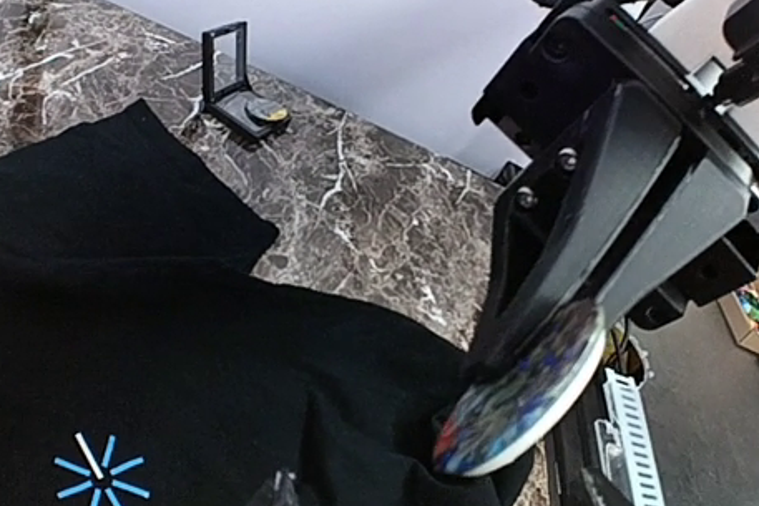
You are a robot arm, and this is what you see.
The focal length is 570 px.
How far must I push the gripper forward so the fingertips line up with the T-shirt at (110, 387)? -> ~149 millimetres
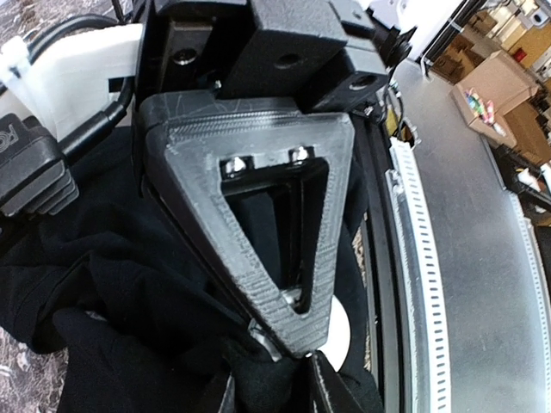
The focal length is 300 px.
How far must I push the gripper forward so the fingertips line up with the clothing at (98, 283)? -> ~67 millimetres
